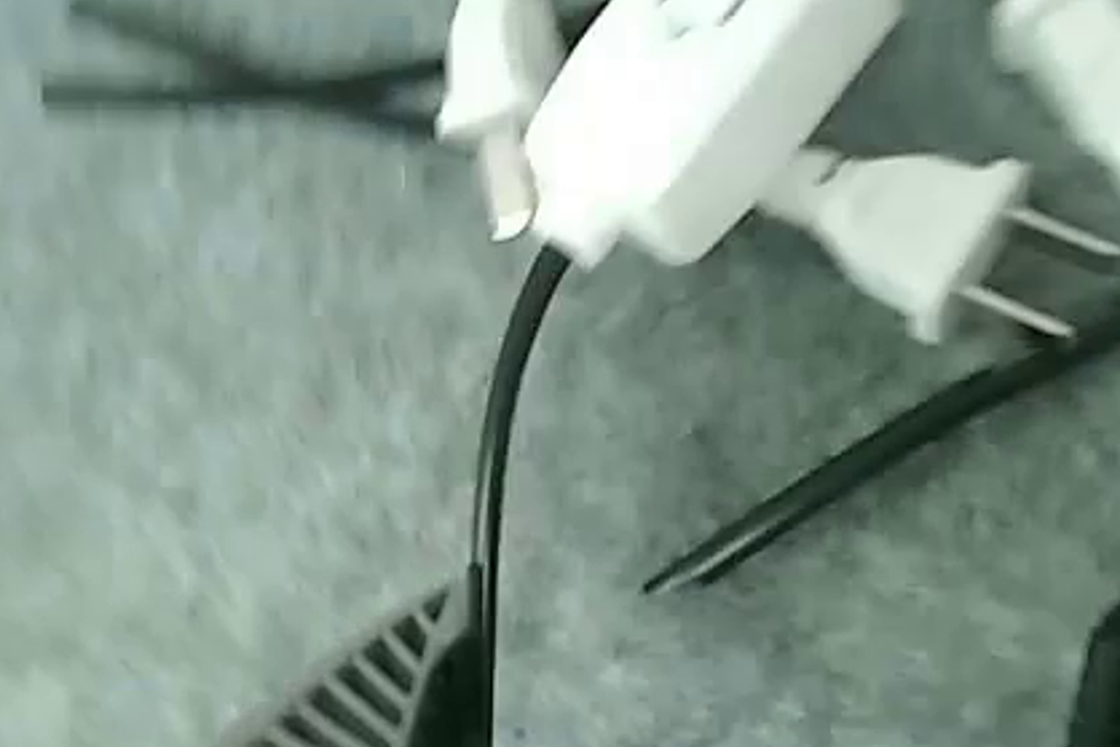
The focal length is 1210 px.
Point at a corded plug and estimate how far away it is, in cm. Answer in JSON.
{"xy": [915, 228], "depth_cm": 16.0}
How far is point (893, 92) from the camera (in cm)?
17.6
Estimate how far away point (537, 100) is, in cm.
17.0
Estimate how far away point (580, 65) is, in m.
0.166
